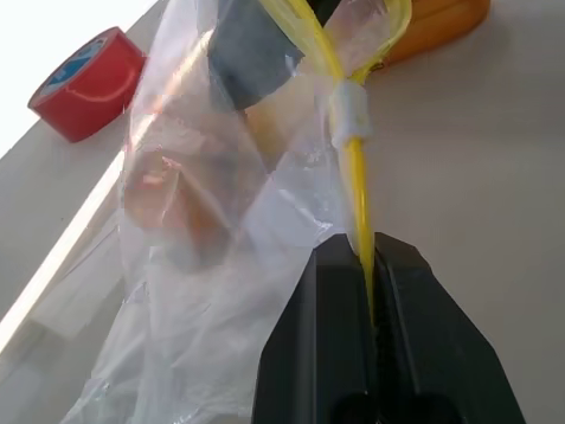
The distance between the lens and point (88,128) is 17.1 inches.
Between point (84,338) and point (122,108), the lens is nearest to point (84,338).
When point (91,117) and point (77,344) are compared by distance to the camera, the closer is point (77,344).
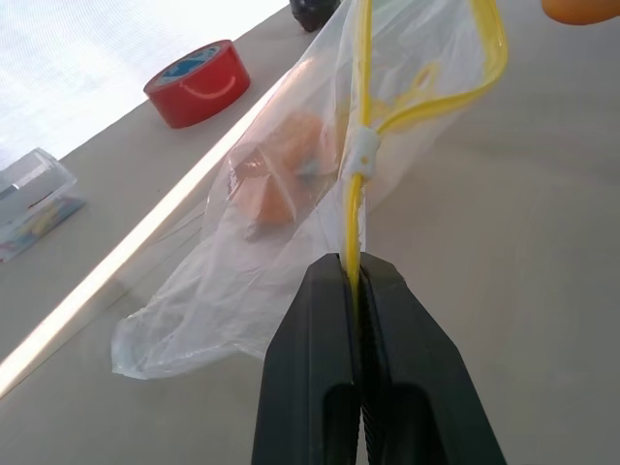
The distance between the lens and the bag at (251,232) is 8.3 inches.
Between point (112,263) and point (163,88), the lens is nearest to point (112,263).
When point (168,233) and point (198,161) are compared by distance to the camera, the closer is point (168,233).
